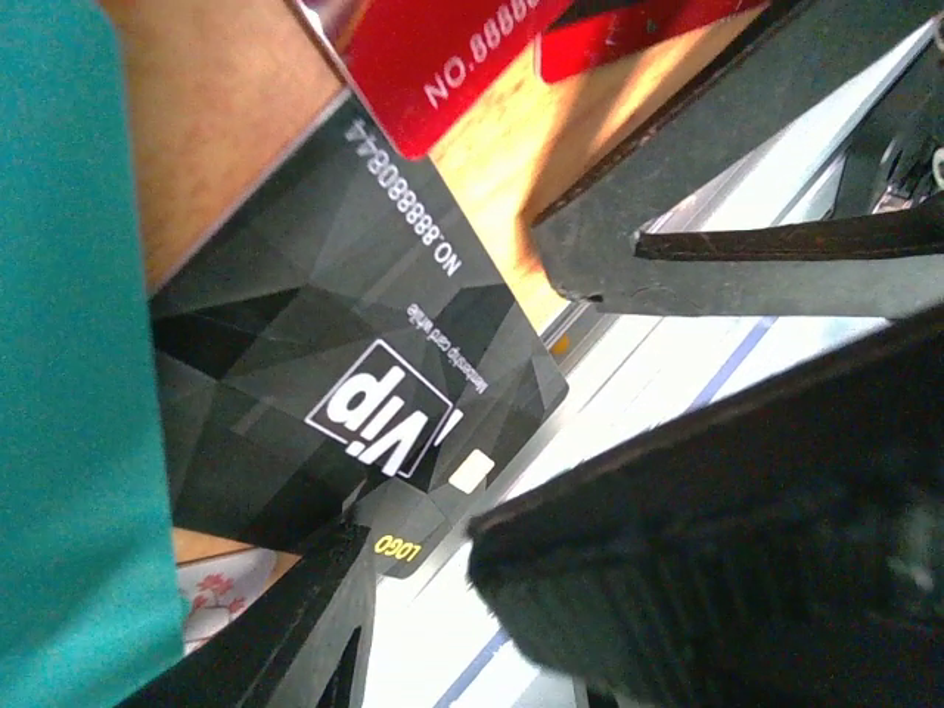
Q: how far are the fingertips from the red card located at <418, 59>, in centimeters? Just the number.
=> 7.3
